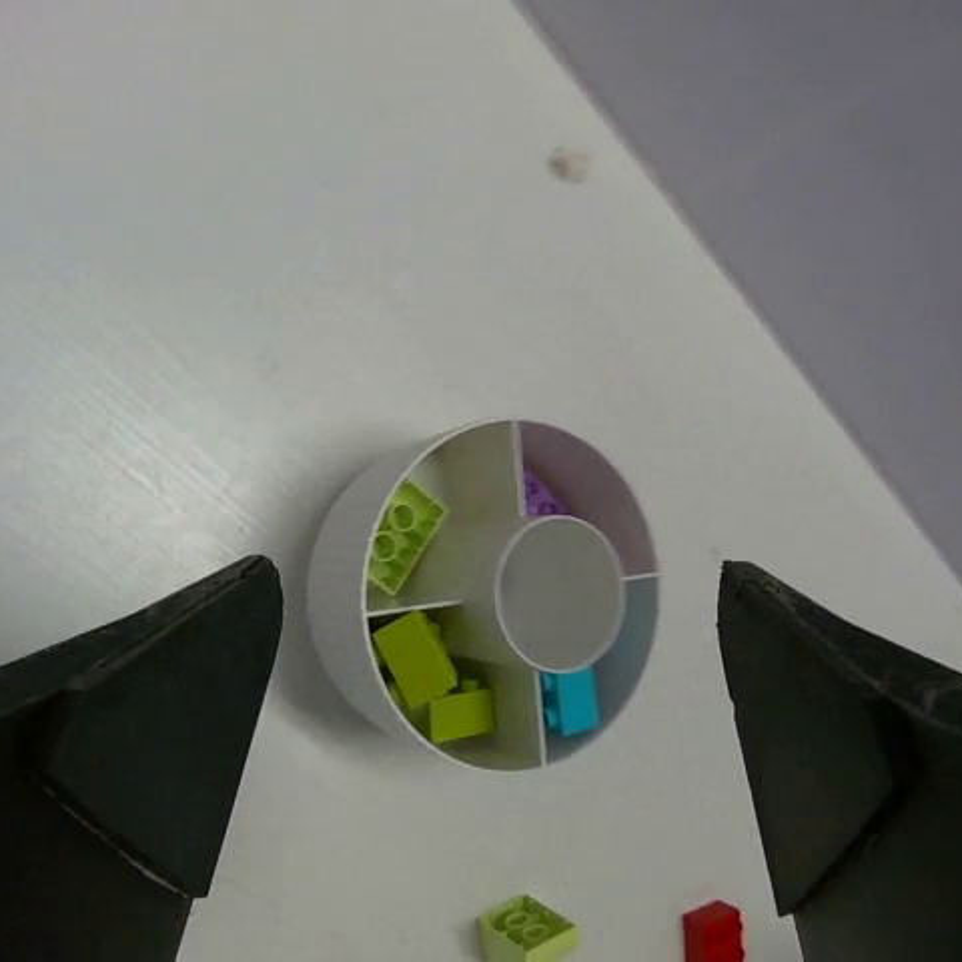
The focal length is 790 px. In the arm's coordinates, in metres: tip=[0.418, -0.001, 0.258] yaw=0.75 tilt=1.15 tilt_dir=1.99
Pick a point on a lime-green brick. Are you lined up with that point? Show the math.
Lime-green brick: pixel (411, 650)
Spot straight below the gripper: (192, 598)
Offset right in the image ≈ 0.057 m
Offset up in the image ≈ -0.020 m
Image right, in the arm's axes = (cos(yaw), sin(yaw)) = (cos(0.75), sin(0.75)) = (0.732, 0.682)
Image up, in the arm's axes = (-sin(yaw), cos(yaw)) = (-0.682, 0.732)
Move = offset right · image right + offset up · image up = 0.057 · (0.732, 0.682) + (-0.020) · (-0.682, 0.732) = (0.055, 0.024) m
Goal = tip + move = (0.418, -0.001) + (0.055, 0.024) = (0.473, 0.023) m
Distance to move = √(0.055² + 0.024²) = 0.060 m
Lined up (within 0.02 m)? 0.060 ≥ 0.02, so no
